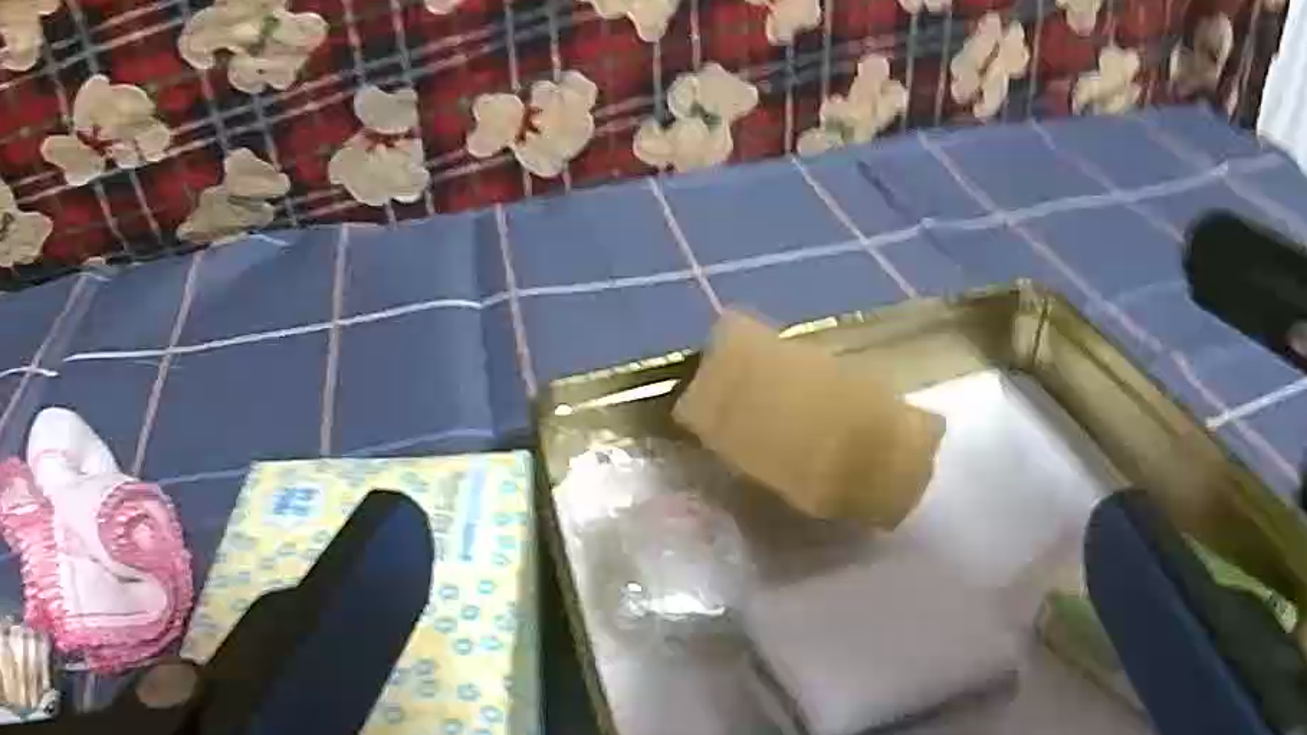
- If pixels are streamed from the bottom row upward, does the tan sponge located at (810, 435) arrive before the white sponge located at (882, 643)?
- no
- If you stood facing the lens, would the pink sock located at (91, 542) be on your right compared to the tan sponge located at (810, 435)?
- yes
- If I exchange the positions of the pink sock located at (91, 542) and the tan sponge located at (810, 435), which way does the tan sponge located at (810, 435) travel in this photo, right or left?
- left
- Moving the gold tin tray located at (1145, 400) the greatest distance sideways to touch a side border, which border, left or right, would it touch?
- left
